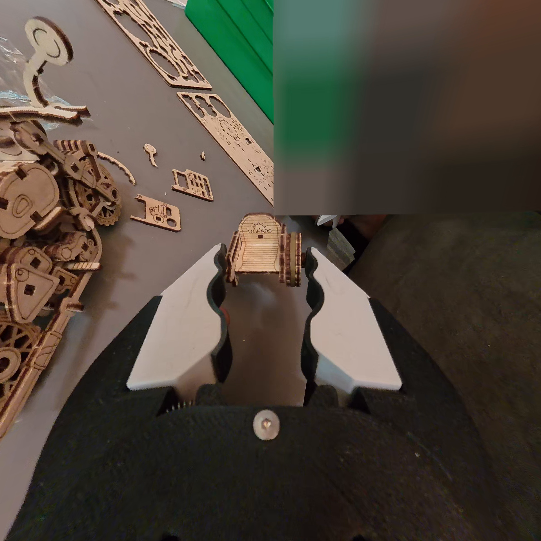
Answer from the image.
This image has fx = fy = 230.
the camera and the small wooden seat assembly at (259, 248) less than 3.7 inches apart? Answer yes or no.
No.

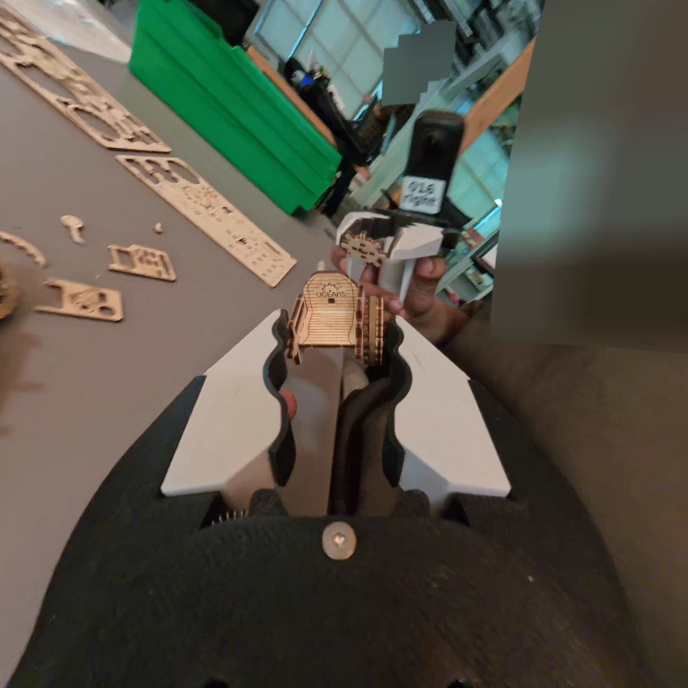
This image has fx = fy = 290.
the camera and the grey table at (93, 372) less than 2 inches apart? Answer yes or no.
No.

